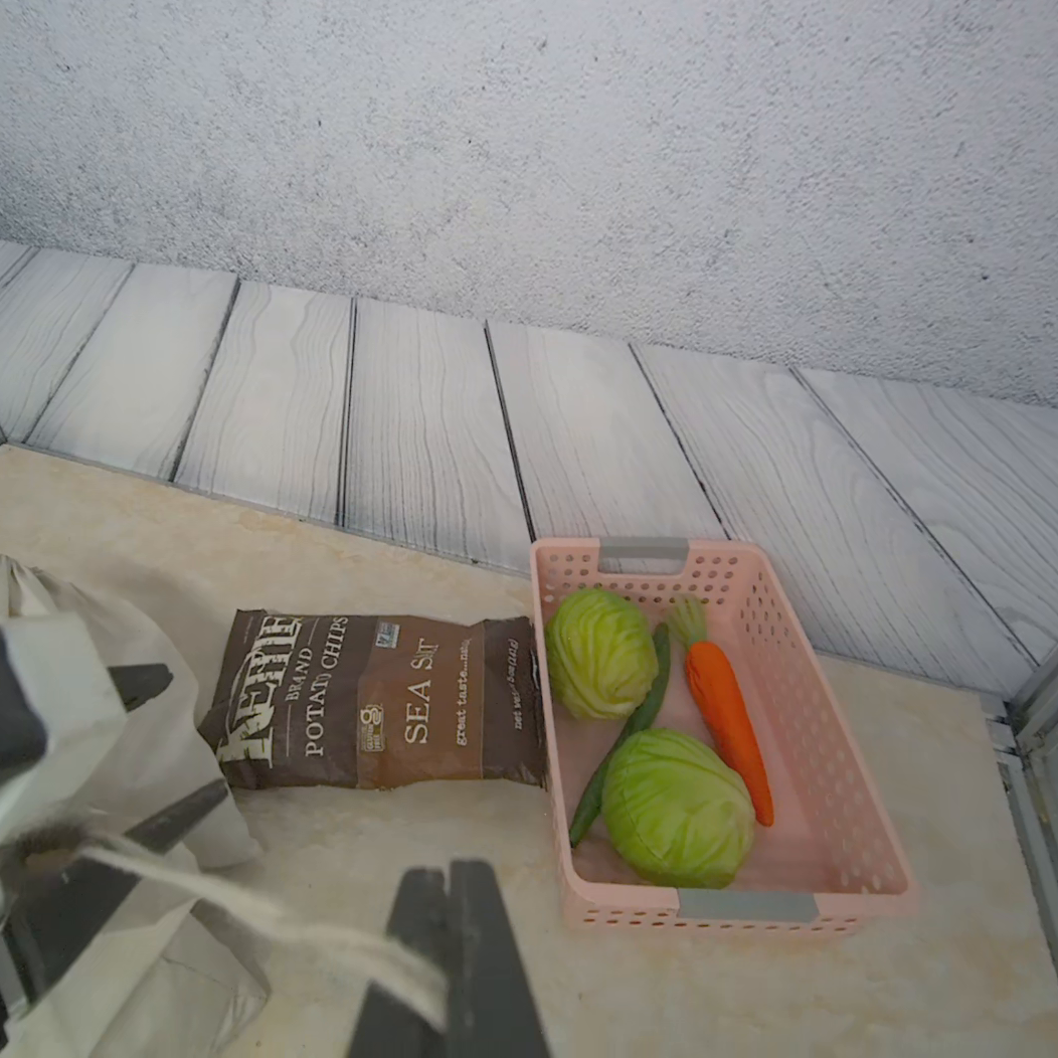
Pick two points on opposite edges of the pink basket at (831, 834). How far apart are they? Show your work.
Real size ≈ 26.9 cm
Edges: (705, 541), (741, 928)
Apparent size = √((741 − 705)² + (928 − 541)²) = 389 px
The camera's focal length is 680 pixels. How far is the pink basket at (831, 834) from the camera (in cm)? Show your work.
Depth = focal length × real size ÷ apparent size = 680 × 26.9 ÷ 389 = 47.0 cm
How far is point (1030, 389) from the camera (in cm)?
79.3
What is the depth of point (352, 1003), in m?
0.42
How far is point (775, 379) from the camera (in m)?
0.86
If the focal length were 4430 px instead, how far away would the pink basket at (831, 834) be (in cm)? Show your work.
Depth = focal length × real size ÷ apparent size = 4430 × 26.9 ÷ 389 = 306.3 cm
